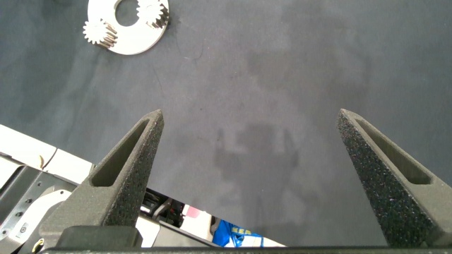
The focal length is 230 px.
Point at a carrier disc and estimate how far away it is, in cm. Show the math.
Location: (133, 42)
Edges: (83, 27), (166, 27)
Size in pixels = 166 - 83 = 83 px
True size ≈ 13.7 cm
Depth = focal length · true size / size in pixels = 230 · 13.7 / 83 = 38.0 cm
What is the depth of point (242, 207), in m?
0.377
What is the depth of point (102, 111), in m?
0.396
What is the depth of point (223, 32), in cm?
36.7
